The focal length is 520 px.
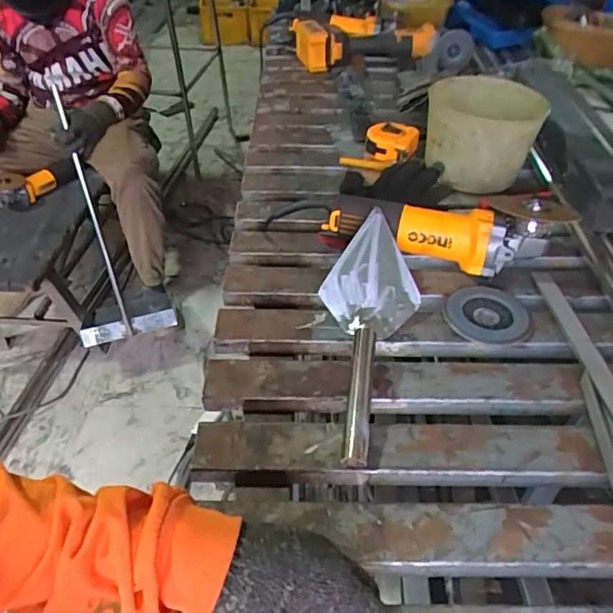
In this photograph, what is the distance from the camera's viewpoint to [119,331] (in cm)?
149.0

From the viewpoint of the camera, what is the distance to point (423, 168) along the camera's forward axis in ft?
2.53

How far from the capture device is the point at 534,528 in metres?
0.42

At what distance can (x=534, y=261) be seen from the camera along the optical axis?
2.245ft

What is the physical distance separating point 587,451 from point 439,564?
17.7cm

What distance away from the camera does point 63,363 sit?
1.70 meters

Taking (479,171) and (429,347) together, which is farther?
(479,171)

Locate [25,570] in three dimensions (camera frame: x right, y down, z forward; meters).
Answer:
(-0.152, 0.142, 0.283)

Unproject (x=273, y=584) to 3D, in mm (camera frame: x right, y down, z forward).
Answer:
(-19, 162, 307)

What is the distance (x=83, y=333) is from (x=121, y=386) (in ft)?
0.79

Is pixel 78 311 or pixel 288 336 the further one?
pixel 78 311

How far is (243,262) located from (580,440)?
16.75 inches

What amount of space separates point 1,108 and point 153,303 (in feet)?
2.49

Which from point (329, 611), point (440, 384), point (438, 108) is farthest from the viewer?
point (438, 108)

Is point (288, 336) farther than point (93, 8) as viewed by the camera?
No

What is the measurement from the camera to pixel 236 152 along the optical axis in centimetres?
271.2

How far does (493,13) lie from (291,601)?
1404 mm

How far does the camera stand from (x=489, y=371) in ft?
1.75

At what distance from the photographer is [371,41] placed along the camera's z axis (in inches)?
44.97

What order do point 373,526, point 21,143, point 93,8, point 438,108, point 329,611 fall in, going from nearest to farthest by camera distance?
point 329,611
point 373,526
point 438,108
point 93,8
point 21,143

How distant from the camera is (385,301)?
0.57 m

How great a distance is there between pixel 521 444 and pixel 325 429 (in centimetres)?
17.7

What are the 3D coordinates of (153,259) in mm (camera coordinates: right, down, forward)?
(-494, -151, 1699)
